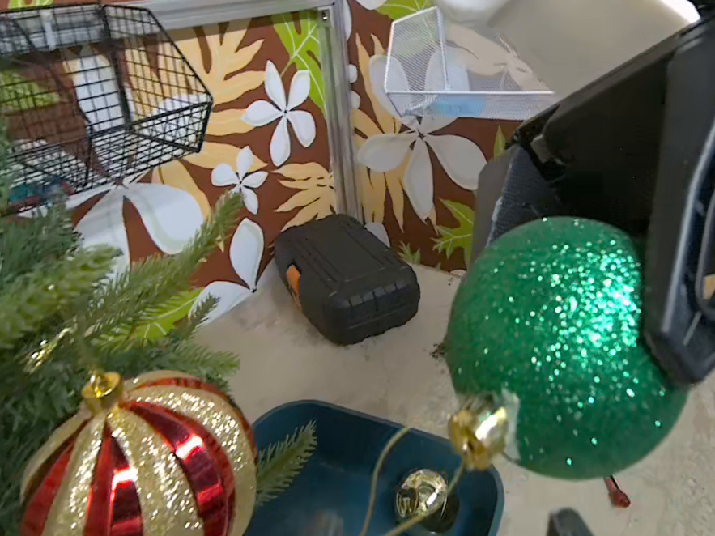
**Say the depth of the surface at (385, 405). Answer in mm.**
638 millimeters

**How far apart are the surface at (317, 291) and the surface at (429, 180) in real space, point to point in mm?**
287 millimeters

**how far away is the surface at (555, 36) from the camera in this shot
Answer in mm.**
160 millimeters

**Tell me the distance between the camera and the surface at (431, 141). Answer in mm.**
858 millimeters

**How far away from the viewer does the surface at (429, 180) sit in mm?**
895 millimeters

**Tell me how far into the scene the surface at (62, 238) sits, measured from the camera. Answer in mm.**
335 millimeters

**Tell me how far into the scene the surface at (32, 6) sits, measured from the camera. Answer in mm.**
566 millimeters

